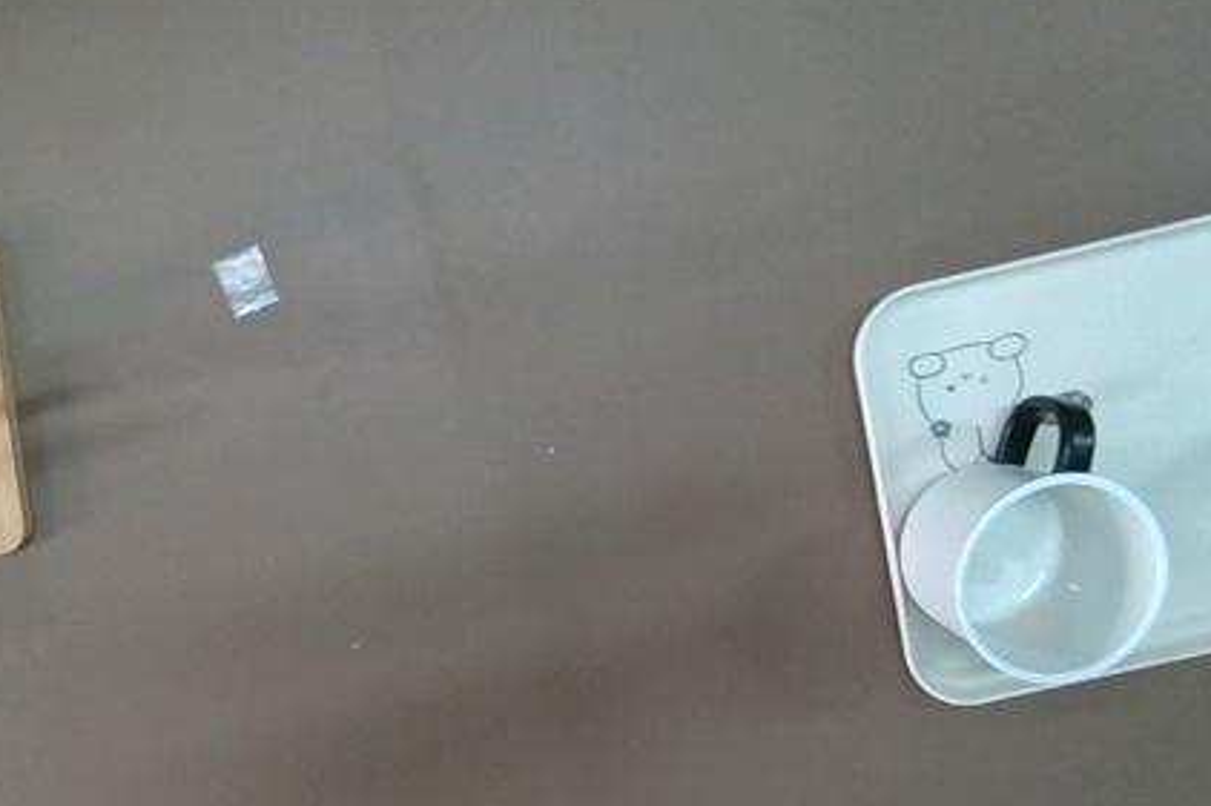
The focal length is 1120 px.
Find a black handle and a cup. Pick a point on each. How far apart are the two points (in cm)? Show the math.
Black handle: at (1034, 411), depth ≈ 53.2 cm
Cup: at (1043, 563), depth ≈ 57.2 cm
Offset across the image ≈ 7.8 cm
Depth offset = 57.2 - 53.2 = 4.0 cm
Straight-line distance = √(offset across the image² + depth offset²) = √(7.8² + 4.0²) = 8.8 cm
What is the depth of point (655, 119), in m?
0.538
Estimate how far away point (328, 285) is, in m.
0.553
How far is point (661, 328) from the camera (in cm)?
55.5
